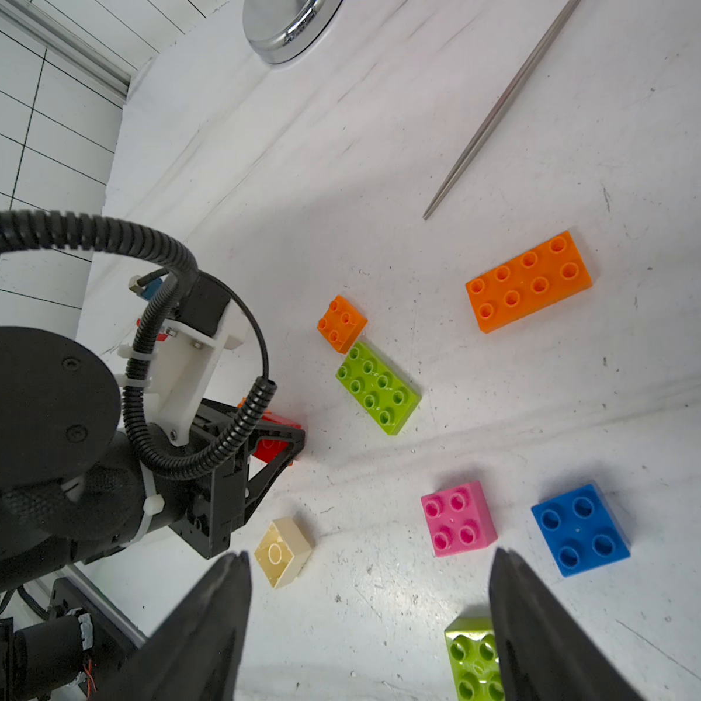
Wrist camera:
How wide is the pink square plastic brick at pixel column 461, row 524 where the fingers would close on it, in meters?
About 0.035 meters across.
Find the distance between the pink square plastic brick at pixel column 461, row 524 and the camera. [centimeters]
21.9 centimeters.
